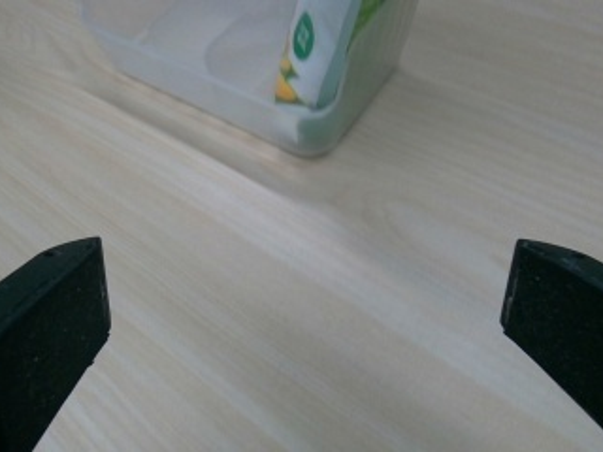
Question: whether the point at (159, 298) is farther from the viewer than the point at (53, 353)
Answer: yes

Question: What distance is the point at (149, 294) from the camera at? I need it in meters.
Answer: 0.239

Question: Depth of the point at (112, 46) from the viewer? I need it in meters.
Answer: 0.292

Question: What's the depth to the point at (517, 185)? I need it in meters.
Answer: 0.267

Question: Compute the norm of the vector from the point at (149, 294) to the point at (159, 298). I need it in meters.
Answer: 0.007

